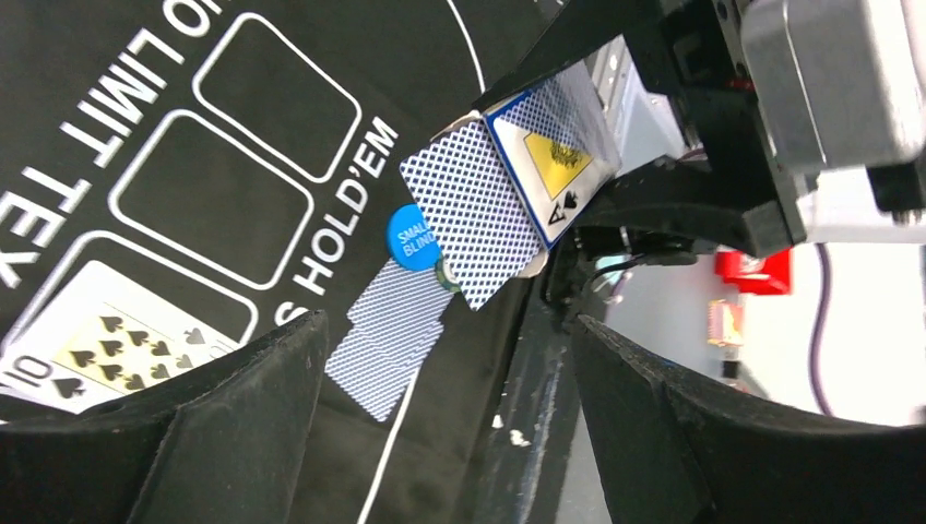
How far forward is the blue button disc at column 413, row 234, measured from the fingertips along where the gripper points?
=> Around 16.2 cm
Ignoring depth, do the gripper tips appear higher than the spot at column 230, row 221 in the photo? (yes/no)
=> No
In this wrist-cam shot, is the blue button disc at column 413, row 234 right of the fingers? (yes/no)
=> No
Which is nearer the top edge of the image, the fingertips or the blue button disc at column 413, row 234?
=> The blue button disc at column 413, row 234
